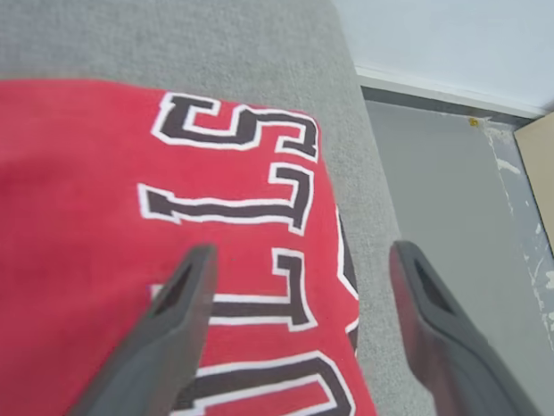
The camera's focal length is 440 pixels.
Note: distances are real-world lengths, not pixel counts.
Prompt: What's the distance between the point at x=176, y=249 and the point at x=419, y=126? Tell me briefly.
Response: Roughly 65.0 centimetres.

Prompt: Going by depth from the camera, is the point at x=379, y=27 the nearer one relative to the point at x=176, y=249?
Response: Nope.

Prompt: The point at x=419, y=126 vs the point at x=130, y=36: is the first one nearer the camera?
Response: Nope.

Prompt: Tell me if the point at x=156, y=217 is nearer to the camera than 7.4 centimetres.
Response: Nope.

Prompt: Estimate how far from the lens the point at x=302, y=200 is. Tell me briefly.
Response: Looks like 14.5 centimetres.

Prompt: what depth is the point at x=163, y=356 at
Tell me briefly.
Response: It's 8.0 centimetres away.

